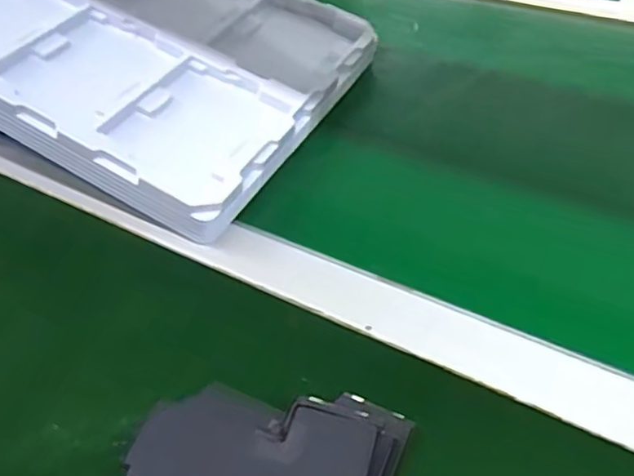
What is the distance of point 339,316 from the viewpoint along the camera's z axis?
0.387m

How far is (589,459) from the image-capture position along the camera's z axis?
0.316 metres

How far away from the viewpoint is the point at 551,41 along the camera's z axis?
0.602 metres

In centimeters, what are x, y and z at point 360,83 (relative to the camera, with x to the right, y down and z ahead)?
(3.9, -14.0, 57.8)

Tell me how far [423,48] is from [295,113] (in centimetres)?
18.7

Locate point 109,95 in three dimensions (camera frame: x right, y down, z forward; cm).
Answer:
(-15.5, -10.7, 46.6)

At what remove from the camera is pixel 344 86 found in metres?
0.547

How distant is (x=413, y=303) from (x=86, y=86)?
28.7 centimetres

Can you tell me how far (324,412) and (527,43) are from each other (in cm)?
43.3

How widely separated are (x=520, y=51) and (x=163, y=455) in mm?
476

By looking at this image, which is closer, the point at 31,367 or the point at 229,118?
the point at 31,367

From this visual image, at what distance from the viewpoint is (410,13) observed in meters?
0.646

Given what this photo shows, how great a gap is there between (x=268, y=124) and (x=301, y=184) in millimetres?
55

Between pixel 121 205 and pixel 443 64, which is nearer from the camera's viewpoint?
pixel 121 205

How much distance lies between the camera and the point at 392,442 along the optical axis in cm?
32.1

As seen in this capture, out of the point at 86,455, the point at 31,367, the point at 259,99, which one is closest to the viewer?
the point at 86,455

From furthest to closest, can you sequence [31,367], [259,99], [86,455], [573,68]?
[573,68], [259,99], [31,367], [86,455]

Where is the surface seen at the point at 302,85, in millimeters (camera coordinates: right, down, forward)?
(-12, -124, 513)

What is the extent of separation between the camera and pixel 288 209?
0.497 m

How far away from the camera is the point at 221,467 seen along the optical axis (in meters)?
0.305

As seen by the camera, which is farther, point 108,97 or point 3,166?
point 3,166

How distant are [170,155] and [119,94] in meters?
0.072

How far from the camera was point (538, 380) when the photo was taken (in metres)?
0.352
